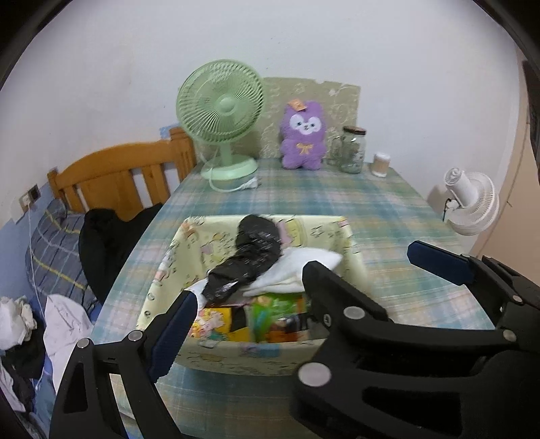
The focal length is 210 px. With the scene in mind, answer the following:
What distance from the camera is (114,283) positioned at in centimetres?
26.9

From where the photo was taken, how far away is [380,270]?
0.294m

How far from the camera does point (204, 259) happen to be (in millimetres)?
268

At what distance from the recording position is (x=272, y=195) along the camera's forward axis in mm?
470

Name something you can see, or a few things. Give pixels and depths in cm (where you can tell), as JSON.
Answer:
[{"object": "bed", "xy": [57, 256]}, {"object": "glass jar", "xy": [353, 148]}, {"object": "checked table", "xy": [338, 202], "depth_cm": 44.8}]

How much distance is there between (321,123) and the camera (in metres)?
0.537

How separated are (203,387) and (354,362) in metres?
0.199

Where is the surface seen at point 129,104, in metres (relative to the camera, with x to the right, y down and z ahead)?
(-0.510, -0.471, 0.497)

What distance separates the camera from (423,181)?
69.6cm

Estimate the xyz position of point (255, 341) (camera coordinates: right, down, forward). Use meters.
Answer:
(-0.016, 0.099, 0.179)

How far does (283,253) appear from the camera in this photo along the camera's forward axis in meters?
0.203

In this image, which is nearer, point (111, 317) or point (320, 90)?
point (111, 317)

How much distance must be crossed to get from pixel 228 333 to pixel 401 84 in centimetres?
82.8

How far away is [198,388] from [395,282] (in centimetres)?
30.4

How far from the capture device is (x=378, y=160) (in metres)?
0.553

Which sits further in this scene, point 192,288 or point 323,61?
point 323,61

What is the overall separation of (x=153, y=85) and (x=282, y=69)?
42.9cm

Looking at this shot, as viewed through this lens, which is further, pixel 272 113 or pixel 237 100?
pixel 272 113
